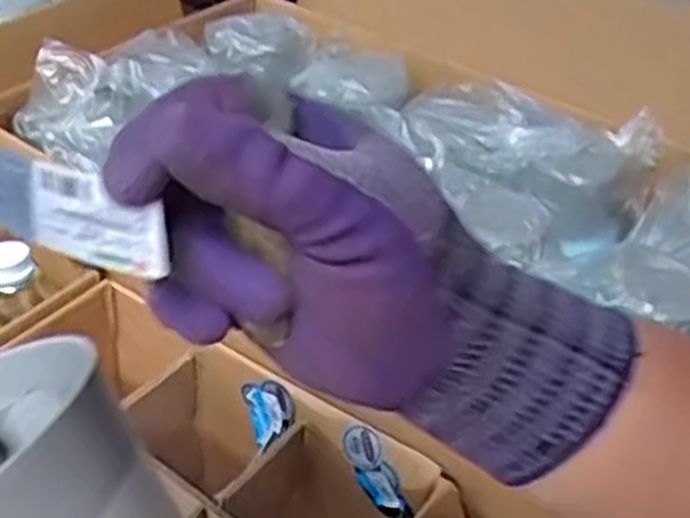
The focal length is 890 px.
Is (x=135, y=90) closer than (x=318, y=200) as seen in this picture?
No

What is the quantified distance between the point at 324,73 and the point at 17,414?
83.4 centimetres

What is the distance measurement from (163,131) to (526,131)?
0.769 metres

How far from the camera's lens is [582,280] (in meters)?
0.739

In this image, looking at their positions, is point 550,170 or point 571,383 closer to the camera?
point 571,383

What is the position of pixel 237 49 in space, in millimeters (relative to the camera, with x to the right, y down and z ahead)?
(-129, -252, 1063)

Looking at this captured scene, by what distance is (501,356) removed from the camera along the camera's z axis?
27.7 cm

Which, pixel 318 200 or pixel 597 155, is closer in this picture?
pixel 318 200

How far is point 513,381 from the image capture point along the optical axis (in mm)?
280

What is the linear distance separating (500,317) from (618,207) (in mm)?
697

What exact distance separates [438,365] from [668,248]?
60.4 centimetres

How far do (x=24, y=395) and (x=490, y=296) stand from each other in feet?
0.464

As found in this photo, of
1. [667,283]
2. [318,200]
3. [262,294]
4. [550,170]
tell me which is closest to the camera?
[318,200]

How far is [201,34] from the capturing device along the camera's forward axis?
42.73 inches

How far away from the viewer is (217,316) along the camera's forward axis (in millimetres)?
278

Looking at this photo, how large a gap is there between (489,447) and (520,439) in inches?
0.44

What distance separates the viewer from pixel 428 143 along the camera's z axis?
3.119 ft

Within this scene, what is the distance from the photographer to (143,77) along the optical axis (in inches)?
36.33

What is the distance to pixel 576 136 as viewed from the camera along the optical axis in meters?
0.941

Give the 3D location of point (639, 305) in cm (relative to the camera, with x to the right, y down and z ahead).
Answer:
(24.4, 3.8, 73.7)

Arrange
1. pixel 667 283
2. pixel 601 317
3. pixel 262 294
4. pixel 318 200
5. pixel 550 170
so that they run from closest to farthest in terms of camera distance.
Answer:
pixel 318 200 → pixel 262 294 → pixel 601 317 → pixel 667 283 → pixel 550 170

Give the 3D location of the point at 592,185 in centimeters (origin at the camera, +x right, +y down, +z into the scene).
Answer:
(25.1, -7.5, 90.1)

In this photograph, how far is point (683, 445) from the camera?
0.297 meters
